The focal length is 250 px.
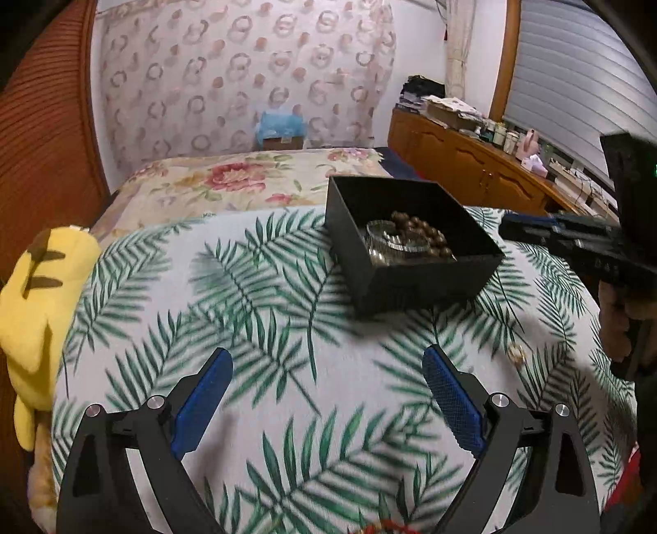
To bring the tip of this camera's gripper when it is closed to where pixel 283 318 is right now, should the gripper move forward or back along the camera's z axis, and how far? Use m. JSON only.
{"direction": "forward", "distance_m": 0.053}

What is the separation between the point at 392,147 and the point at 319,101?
30.87 inches

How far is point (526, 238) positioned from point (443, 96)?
85.40 inches

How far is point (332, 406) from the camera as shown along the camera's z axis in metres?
0.142

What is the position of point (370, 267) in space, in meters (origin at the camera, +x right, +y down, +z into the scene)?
(0.026, -0.007, 0.153)

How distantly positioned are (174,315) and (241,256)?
0.083 m

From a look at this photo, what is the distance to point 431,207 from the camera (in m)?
0.266

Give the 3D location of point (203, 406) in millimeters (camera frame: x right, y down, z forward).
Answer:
(-47, 48, 79)

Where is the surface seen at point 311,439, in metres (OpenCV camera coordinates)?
(-0.010, 0.093, 0.126)

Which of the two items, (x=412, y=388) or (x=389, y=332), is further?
(x=389, y=332)

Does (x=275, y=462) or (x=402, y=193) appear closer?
(x=275, y=462)

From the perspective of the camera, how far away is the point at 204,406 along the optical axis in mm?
79

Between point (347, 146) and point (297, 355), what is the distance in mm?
2158

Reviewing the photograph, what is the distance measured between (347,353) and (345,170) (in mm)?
1086

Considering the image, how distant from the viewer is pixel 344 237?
201 millimetres

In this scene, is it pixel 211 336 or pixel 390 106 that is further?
pixel 390 106

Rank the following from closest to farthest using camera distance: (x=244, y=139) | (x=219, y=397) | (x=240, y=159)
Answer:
1. (x=219, y=397)
2. (x=240, y=159)
3. (x=244, y=139)

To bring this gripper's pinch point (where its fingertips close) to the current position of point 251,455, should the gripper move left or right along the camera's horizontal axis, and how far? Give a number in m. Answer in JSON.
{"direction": "left", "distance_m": 0.044}

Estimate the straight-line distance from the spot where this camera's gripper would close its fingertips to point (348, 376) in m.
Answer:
0.042

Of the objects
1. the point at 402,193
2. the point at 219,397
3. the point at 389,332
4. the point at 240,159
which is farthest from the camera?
the point at 240,159

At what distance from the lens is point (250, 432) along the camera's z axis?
0.408ft

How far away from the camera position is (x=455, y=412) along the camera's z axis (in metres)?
0.077

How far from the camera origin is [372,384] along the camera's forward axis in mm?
154

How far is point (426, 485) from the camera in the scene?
10.6cm

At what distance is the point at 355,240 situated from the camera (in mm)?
176

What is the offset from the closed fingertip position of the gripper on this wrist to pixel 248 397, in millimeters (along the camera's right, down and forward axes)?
(-49, 38, 9)

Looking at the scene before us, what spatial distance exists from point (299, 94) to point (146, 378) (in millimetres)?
2073
